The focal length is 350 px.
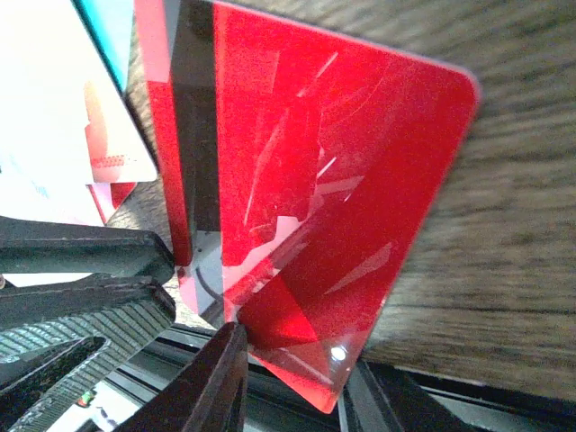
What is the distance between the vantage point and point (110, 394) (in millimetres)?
309

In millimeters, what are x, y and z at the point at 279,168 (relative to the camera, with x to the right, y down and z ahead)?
(-1, -7, 56)

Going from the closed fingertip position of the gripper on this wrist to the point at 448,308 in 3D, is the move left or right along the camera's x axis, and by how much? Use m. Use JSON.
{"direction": "right", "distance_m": 0.022}

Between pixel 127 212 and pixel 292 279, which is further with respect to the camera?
pixel 127 212

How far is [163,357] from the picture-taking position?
197 millimetres

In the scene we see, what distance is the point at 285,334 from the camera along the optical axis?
8.1cm

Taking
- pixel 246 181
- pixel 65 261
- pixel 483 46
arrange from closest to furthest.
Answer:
pixel 483 46
pixel 246 181
pixel 65 261

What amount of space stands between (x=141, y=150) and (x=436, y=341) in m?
0.067

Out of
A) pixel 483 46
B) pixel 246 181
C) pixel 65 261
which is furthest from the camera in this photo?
pixel 65 261

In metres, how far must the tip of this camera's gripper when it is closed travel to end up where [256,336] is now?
0.011

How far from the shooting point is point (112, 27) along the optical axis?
6.1cm

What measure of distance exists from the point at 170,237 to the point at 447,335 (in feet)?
0.227

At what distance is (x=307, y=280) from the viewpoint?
0.216ft

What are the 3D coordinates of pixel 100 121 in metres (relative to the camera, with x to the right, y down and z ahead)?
(-0.042, -0.021, 0.078)

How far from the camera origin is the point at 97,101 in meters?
0.074

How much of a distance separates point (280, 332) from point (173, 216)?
37 mm

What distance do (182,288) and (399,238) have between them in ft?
0.240

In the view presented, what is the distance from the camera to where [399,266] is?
5.2 cm

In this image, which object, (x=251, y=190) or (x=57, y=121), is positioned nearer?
(x=251, y=190)

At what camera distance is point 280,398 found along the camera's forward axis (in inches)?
5.06

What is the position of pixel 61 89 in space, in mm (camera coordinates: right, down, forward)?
(-52, -29, 80)

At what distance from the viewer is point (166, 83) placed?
6.1 cm

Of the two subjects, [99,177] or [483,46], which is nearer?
[483,46]

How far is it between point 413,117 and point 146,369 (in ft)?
0.676

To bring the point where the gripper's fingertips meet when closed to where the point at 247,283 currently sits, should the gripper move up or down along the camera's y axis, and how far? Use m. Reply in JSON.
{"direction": "up", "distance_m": 0.019}

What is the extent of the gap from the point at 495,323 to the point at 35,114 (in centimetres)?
11.8

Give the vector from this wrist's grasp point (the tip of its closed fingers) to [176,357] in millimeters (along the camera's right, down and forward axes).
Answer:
(-61, 42, 93)
